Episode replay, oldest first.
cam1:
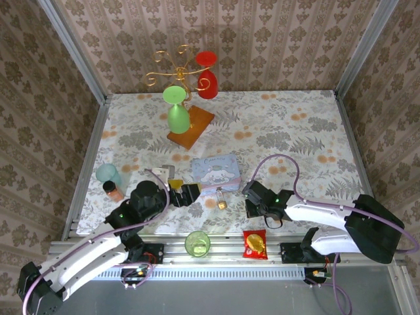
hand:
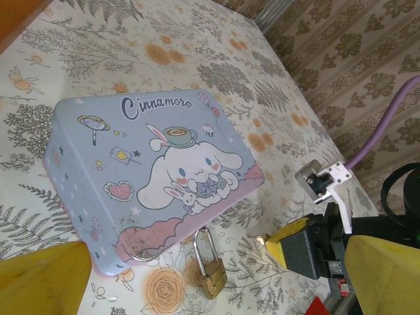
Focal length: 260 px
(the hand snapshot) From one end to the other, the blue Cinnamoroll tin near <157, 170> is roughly 181 millimeters.
